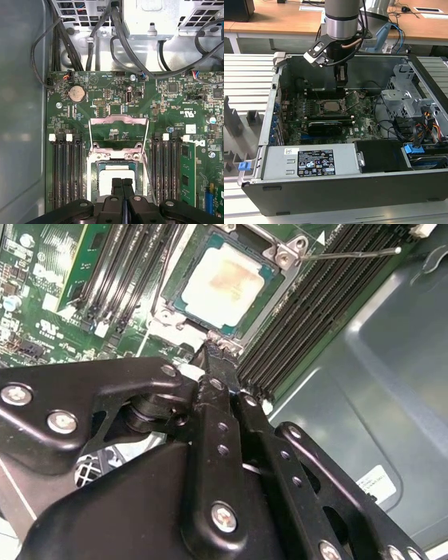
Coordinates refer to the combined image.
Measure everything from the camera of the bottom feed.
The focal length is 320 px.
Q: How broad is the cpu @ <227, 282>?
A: About 4.4 cm
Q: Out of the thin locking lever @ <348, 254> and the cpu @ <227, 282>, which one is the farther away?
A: The cpu
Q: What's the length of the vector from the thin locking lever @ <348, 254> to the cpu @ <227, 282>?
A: About 7.1 cm
